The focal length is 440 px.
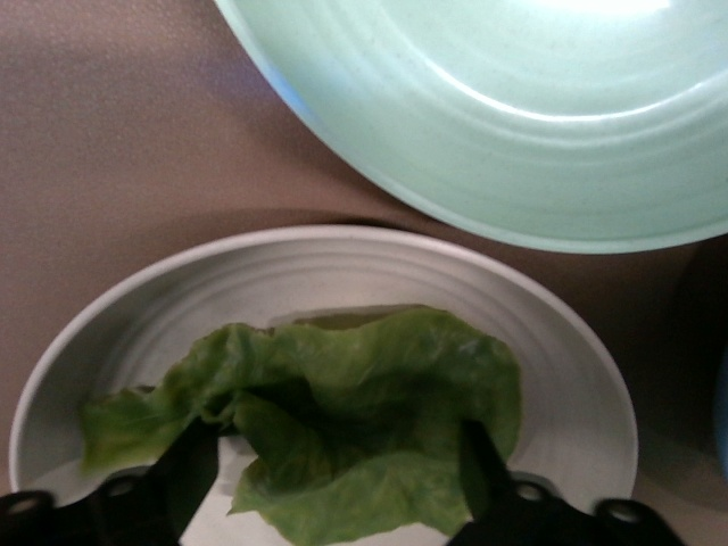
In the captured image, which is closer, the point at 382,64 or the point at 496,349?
the point at 382,64

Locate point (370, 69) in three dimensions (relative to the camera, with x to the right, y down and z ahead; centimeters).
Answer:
(0.1, -4.7, 9.8)

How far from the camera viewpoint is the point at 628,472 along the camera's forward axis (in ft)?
0.489

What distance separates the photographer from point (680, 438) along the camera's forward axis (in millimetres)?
169

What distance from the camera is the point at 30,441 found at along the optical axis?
5.08 inches

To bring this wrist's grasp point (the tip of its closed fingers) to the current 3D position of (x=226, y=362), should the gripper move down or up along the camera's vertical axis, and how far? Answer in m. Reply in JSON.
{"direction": "up", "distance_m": 0.037}

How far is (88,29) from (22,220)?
0.185 ft

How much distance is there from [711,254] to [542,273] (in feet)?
0.177

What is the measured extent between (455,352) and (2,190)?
0.138 metres

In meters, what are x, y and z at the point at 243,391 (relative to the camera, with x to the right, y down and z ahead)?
(-0.038, 0.035, 0.136)

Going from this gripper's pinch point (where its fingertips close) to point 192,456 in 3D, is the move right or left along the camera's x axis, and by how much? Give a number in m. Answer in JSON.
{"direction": "left", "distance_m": 0.042}

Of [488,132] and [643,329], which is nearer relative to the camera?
[488,132]

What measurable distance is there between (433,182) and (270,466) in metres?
0.099

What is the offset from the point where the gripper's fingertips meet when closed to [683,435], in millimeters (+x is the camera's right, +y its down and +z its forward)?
(132, -2, 4)

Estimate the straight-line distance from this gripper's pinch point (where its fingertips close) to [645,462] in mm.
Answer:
122

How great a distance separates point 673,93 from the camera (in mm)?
112

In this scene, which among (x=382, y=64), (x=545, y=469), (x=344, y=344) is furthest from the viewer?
(x=545, y=469)

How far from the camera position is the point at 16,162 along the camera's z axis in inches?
4.66

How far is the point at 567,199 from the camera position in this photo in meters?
0.112

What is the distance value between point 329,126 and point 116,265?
82mm

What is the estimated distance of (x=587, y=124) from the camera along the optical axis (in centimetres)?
11.3

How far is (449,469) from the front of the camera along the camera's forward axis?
154mm

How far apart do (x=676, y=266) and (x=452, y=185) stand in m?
0.087

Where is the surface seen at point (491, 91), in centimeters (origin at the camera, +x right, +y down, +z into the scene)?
(3.1, -4.6, 10.8)

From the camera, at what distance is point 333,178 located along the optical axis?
4.88 inches

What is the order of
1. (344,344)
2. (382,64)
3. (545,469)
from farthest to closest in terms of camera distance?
(545,469), (344,344), (382,64)

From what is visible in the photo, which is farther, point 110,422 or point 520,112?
point 110,422
